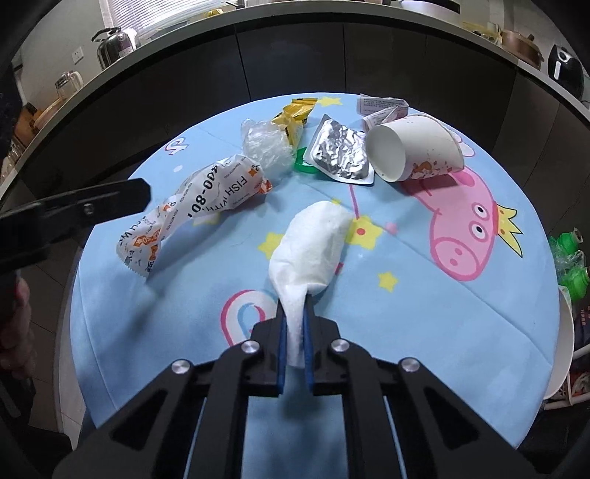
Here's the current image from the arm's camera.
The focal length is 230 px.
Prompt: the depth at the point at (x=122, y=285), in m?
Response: 0.162

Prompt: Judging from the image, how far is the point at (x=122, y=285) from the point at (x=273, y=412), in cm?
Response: 16.8

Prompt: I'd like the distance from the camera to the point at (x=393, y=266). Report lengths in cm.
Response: 14.5

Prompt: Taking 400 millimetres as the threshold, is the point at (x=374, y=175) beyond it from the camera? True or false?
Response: False

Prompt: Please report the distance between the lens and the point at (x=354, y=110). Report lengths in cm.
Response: 28.5

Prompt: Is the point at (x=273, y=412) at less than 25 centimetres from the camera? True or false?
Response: True

